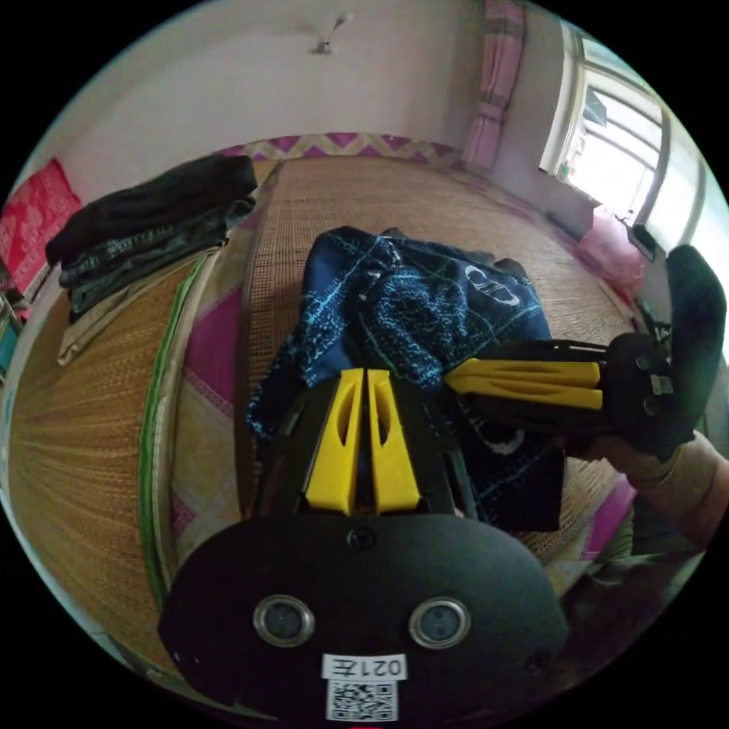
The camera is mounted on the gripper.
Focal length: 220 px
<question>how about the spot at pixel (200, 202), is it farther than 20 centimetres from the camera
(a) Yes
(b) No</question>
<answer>(a)</answer>
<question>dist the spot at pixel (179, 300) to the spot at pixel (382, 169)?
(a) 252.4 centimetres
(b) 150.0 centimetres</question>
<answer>(b)</answer>
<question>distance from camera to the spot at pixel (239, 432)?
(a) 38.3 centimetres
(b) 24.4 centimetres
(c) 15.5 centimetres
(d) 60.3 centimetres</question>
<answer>(b)</answer>
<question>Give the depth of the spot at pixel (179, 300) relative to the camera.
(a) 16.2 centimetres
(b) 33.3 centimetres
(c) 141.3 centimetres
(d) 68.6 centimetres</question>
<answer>(b)</answer>
